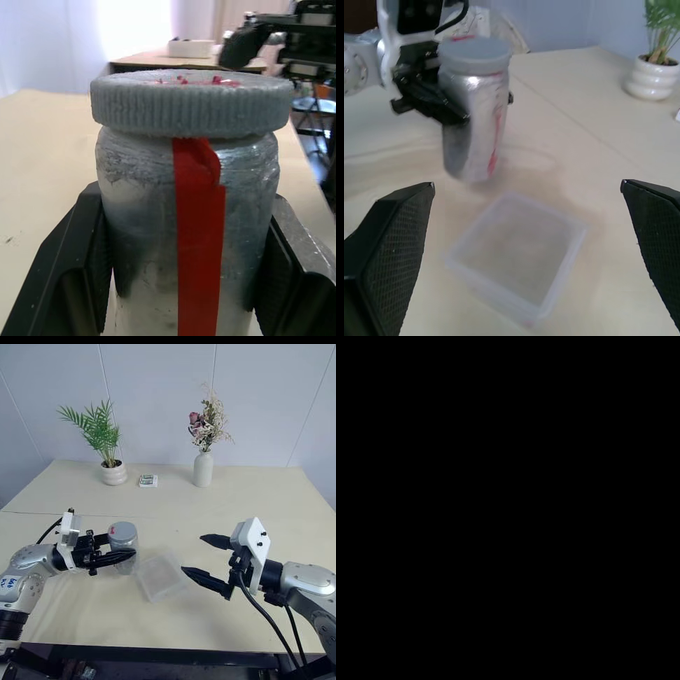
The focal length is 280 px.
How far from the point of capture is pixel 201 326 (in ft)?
0.226

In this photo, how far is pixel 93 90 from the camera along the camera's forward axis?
6.2 centimetres

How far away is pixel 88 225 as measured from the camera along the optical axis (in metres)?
0.066

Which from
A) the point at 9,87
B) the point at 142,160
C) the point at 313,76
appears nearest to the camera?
the point at 142,160

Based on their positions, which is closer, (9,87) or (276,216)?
(276,216)

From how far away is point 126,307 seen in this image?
7.7cm

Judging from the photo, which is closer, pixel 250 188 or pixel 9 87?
pixel 250 188

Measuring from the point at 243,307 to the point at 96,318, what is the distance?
37mm

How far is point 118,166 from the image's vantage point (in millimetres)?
61

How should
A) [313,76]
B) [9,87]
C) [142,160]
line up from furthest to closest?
[9,87], [313,76], [142,160]

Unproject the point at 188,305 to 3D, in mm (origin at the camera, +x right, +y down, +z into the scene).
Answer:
(5, 33, 66)

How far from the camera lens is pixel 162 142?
5.8cm

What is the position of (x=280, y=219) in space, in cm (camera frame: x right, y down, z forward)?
(2.8, 1.3, 7.0)

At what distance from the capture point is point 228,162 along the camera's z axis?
0.058m

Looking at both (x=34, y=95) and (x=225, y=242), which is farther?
(x=34, y=95)

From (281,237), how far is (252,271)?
1.1cm

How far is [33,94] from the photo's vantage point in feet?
2.656

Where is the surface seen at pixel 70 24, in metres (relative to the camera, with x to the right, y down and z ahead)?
(-0.324, -0.483, 0.897)

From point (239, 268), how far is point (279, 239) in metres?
0.011

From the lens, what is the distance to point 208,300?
6.5cm

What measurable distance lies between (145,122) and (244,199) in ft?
0.088
